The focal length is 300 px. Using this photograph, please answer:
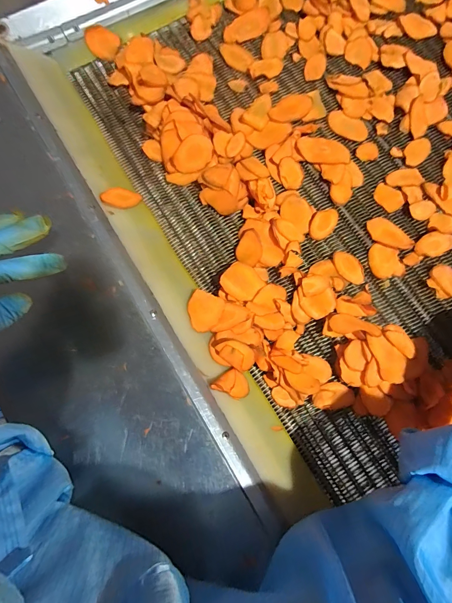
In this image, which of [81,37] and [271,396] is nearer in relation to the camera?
[271,396]

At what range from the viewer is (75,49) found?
1.825 feet

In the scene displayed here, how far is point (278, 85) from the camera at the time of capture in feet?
1.638

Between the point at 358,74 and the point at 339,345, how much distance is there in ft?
1.439

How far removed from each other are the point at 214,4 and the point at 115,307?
0.552 m

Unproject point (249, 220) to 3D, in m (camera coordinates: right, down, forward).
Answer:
(0.037, -0.110, 0.432)

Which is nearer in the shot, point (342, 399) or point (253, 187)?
point (342, 399)

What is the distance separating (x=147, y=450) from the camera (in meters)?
0.321

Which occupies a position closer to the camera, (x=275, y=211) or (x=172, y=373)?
(x=172, y=373)

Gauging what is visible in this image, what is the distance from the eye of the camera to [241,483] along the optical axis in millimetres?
298

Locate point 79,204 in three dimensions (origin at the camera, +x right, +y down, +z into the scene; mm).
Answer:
(-181, -119, 413)

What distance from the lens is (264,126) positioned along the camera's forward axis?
0.475m

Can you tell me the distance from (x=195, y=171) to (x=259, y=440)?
15.09 inches

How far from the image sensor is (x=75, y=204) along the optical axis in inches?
16.18

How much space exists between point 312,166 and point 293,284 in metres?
0.184

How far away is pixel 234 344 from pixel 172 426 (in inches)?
4.38

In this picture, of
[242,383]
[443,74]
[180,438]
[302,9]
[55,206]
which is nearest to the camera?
[180,438]

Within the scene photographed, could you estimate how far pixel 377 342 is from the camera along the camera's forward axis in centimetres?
36.1

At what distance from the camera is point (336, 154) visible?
45.0 centimetres

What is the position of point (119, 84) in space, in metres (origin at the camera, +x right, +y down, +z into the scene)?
(-0.166, -0.343, 0.533)

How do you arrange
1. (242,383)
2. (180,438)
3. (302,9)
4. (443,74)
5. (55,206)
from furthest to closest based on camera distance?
(302,9) > (443,74) > (55,206) > (242,383) > (180,438)

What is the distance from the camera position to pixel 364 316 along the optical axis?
1.274 ft

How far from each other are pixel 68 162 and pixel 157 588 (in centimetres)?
46.8
